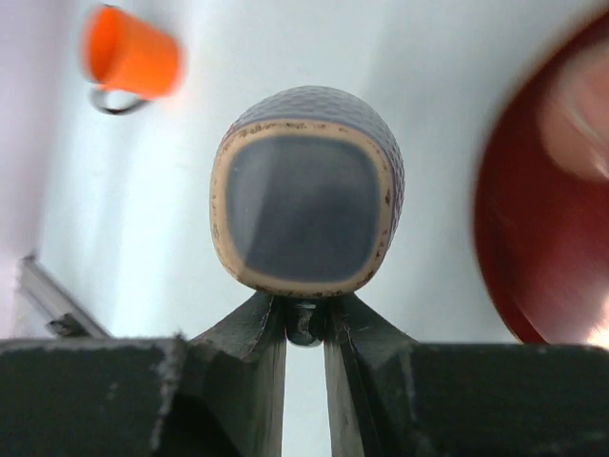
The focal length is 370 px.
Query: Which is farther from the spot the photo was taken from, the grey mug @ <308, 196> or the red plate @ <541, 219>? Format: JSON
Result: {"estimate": "red plate"}
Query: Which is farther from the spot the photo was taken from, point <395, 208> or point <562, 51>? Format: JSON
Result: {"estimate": "point <562, 51>"}
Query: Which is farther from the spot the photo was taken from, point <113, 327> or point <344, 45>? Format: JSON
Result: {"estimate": "point <113, 327>"}
